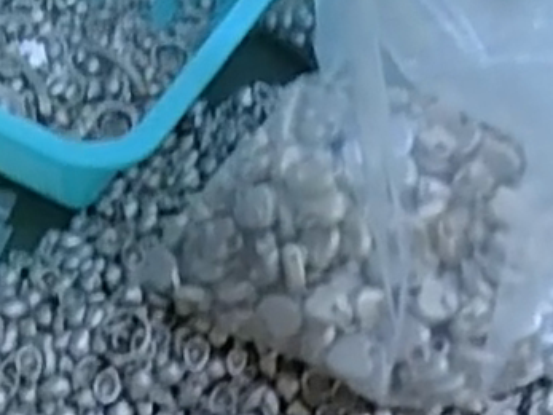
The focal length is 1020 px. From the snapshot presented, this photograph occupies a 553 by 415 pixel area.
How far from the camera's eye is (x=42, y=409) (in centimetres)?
39.5

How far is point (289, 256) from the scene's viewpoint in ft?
1.20

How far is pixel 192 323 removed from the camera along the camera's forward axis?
0.41 meters

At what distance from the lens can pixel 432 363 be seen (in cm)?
37.1

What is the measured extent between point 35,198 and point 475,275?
0.664 feet

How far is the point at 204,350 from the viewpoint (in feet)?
1.34

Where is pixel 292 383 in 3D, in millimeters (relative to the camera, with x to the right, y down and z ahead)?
(5, 68, 406)

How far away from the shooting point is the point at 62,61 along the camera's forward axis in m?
0.52

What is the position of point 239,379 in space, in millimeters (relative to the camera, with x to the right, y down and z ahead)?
(-15, 67, 407)

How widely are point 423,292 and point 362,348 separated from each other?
1.17 inches

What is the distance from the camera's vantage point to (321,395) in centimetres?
40.2

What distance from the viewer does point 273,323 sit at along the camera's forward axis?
37.8 cm

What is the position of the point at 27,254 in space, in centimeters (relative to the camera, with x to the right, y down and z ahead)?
(-11.1, 2.1, 44.4)

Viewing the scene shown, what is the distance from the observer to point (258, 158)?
396 mm

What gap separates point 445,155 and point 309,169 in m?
0.06
